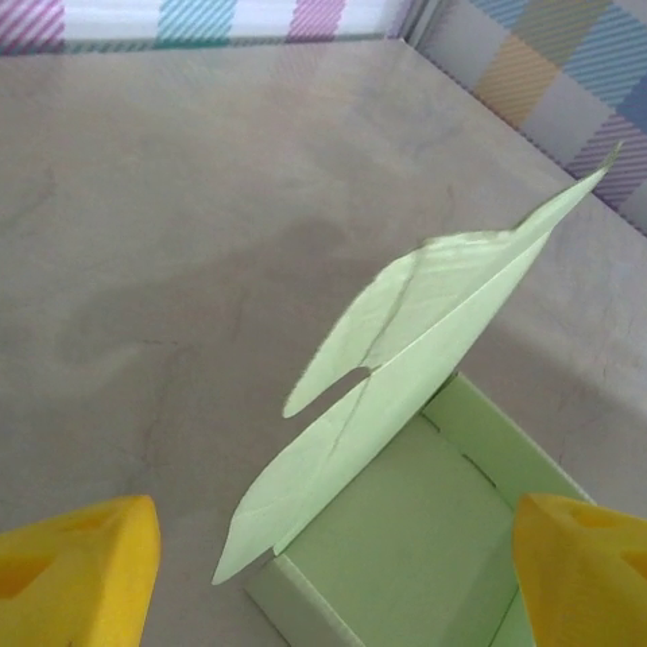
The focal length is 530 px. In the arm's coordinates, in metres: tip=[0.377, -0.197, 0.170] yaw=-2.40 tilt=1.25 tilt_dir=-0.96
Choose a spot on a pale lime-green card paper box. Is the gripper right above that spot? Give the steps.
Pale lime-green card paper box: at (382, 511)
Where the gripper would land: below the picture
Offset right in the picture ≈ 0.086 m
Offset up in the picture ≈ 0.079 m
Picture right, in the arm's axes = (cos(yaw), sin(yaw)) = (cos(-2.40), sin(-2.40)) = (-0.737, -0.675)
Picture up, in the arm's axes = (-sin(yaw), cos(yaw)) = (0.675, -0.737)
Move = offset right * picture right + offset up * picture up = 0.086 * (-0.737, -0.675) + 0.079 * (0.675, -0.737) = (-0.010, -0.116) m
New position = tip + move = (0.377, -0.197) + (-0.010, -0.116) = (0.367, -0.313) m
Distance to move = sqrt((-0.010)^2 + (-0.116)^2) = 0.116 m
Lined up (within 0.02 m)? 0.116 >= 0.02, so no
